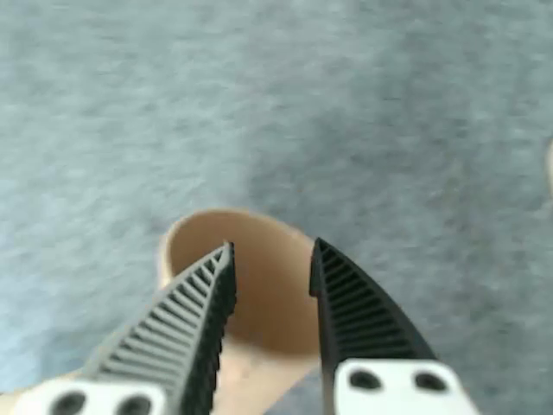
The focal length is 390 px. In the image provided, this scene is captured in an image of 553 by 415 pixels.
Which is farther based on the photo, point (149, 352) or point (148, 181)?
point (148, 181)

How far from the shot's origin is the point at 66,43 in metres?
0.238

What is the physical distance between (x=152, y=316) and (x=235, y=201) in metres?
0.113

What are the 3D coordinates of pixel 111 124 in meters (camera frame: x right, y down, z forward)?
(-0.095, -0.050, 0.227)

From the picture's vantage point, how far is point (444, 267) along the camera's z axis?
0.185 metres

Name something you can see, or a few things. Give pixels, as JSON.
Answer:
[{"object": "tan paper cup", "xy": [263, 316]}]

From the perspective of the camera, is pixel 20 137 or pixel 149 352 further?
pixel 20 137

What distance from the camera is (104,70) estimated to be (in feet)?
0.754

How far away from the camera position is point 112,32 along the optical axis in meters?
0.225

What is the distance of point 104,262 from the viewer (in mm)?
227

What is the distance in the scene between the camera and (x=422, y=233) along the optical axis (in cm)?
18.6

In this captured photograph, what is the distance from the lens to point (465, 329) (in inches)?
7.19

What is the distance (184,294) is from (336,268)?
0.145ft

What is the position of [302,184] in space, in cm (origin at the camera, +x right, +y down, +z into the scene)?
(1.4, -1.3, 19.6)

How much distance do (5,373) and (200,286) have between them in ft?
0.678

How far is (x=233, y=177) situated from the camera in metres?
0.205

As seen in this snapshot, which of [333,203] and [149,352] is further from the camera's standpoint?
[333,203]

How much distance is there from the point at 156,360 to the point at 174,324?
1.1 cm
